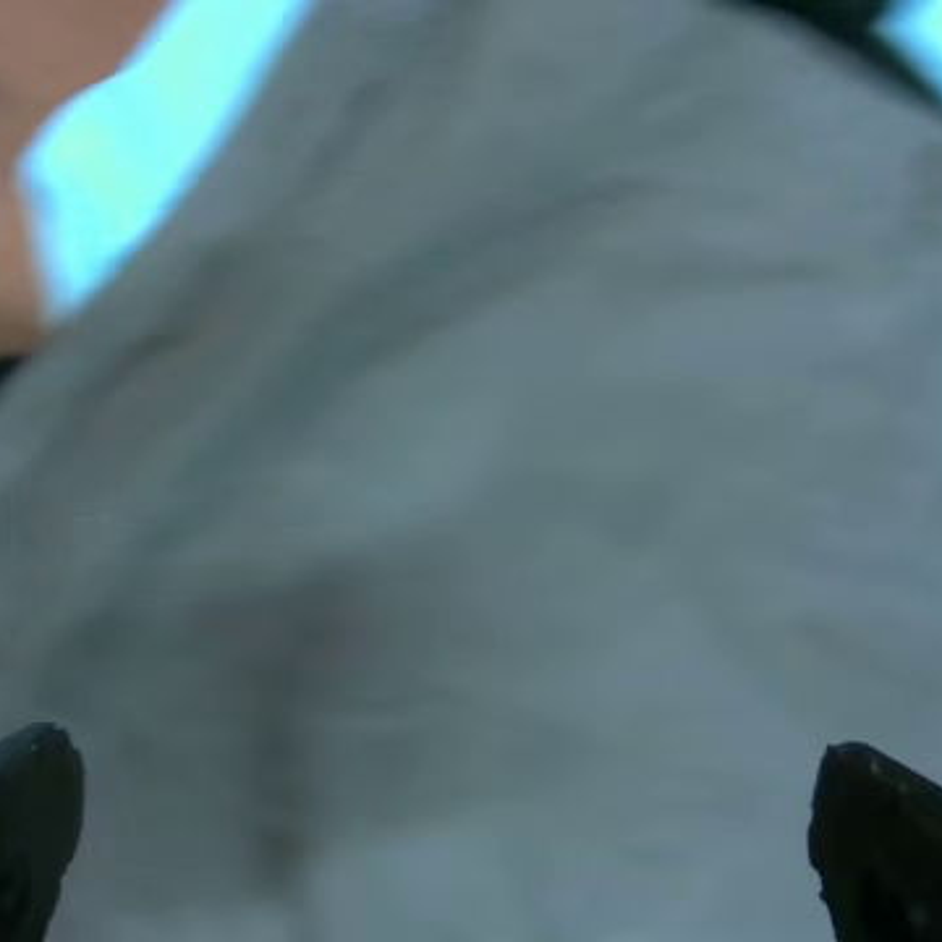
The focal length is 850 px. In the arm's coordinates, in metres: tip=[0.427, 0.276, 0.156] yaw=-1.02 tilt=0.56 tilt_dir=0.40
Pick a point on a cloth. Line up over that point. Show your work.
Cloth: at (610, 448)
Going straight down, the gripper lands at: (402, 650)
Offset right in the image: about 0.055 m
Offset up in the image: about 0.053 m
Image right, in the arm's axes = (cos(yaw), sin(yaw)) = (cos(-1.02), sin(-1.02)) = (0.523, -0.852)
Image up, in the arm's axes = (-sin(yaw), cos(yaw)) = (0.852, 0.523)
Move = offset right * image right + offset up * image up = 0.055 * (0.523, -0.852) + 0.053 * (0.852, 0.523) = (0.074, -0.019) m
New position = tip + move = (0.427, 0.276) + (0.074, -0.019) = (0.501, 0.257) m
Length of the move = sqrt(0.074^2 + (-0.019)^2) = 0.076 m
Already lined up (within 0.02 m)? 0.076 >= 0.02, so no
